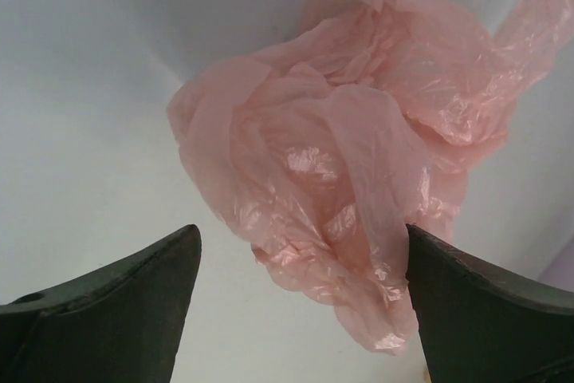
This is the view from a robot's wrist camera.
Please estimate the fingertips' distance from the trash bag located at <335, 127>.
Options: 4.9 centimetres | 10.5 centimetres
4.9 centimetres
